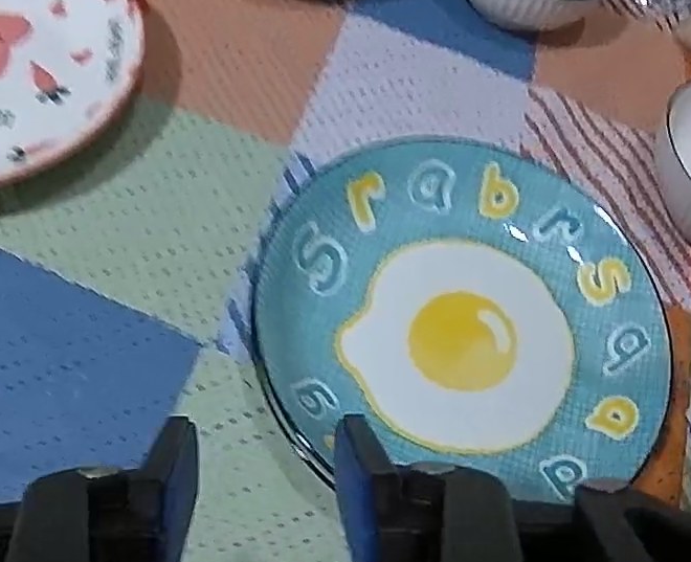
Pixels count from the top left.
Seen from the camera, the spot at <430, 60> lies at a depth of 0.470 m.
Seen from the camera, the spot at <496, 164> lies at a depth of 0.389 m.
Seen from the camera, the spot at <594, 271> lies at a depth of 0.376 m.
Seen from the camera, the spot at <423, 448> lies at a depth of 0.328 m.
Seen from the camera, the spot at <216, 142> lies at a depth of 0.404 m.
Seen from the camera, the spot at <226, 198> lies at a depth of 0.388 m.
